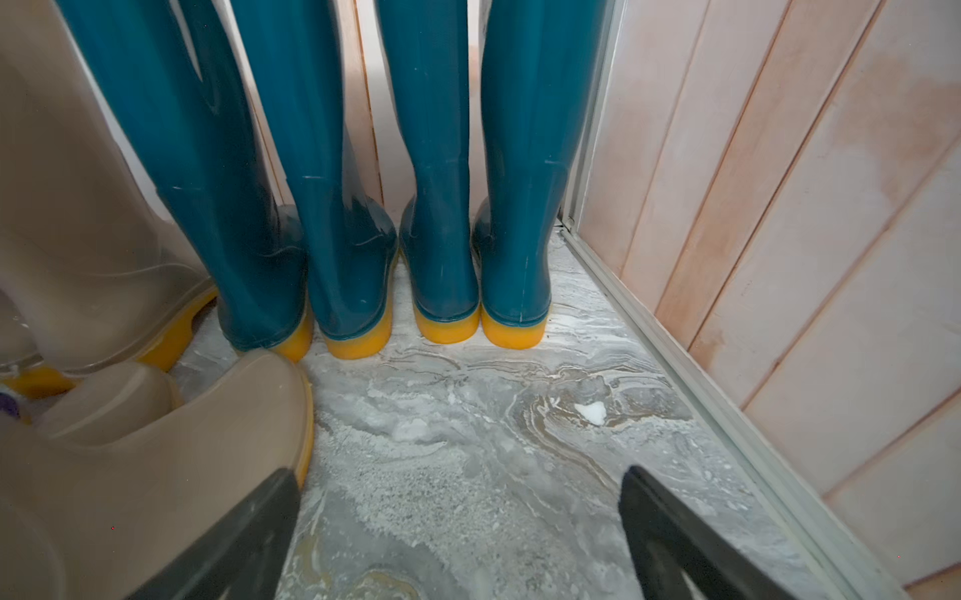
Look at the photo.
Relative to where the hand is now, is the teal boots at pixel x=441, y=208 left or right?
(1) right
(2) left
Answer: 2
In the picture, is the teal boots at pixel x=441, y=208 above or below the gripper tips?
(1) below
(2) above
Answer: 2
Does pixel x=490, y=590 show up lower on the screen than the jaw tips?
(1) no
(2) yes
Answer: 2
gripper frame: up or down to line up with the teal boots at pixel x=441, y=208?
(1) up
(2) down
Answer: 1
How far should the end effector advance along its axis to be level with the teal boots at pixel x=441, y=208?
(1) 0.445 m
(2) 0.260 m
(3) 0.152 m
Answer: 3
